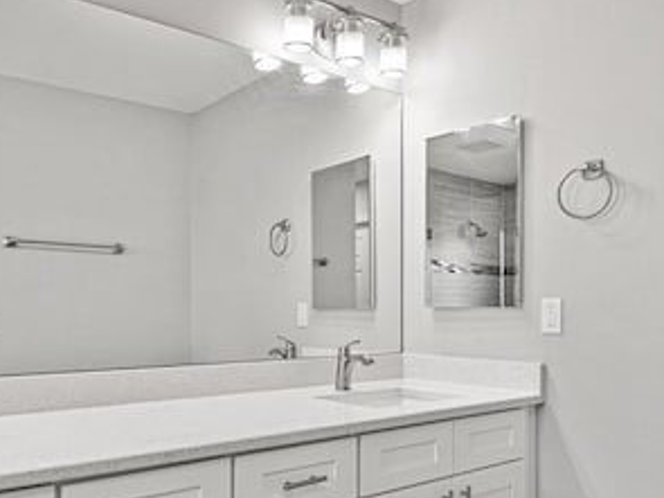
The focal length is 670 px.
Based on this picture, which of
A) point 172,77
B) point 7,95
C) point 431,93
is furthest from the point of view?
point 431,93

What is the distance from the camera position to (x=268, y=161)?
2.43 metres

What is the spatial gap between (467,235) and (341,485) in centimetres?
116

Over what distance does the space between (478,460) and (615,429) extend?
16.7 inches

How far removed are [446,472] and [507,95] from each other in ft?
4.27

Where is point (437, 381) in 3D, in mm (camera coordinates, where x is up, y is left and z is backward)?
(-505, -393, -2502)

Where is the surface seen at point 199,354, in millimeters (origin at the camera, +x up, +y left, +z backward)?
(-348, 435, -2133)

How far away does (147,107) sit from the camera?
210cm

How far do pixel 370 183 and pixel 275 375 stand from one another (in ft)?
2.89

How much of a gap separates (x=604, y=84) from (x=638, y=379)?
0.89 meters

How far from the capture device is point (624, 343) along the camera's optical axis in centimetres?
204

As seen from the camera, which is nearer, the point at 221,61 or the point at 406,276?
the point at 221,61

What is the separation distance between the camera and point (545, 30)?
7.62 ft

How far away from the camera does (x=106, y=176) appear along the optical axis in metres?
1.98

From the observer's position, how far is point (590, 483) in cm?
208

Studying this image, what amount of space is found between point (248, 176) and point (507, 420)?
119 centimetres

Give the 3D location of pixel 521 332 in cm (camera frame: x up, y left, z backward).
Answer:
(-29, -64, -230)

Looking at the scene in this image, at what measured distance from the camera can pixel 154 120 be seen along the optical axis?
2.10 m

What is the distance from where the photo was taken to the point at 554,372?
86.4 inches

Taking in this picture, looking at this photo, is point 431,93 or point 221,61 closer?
point 221,61

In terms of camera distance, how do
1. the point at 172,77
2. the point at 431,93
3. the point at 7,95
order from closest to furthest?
the point at 7,95 < the point at 172,77 < the point at 431,93

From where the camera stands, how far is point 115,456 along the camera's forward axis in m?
1.23

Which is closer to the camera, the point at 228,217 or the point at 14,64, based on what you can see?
the point at 14,64
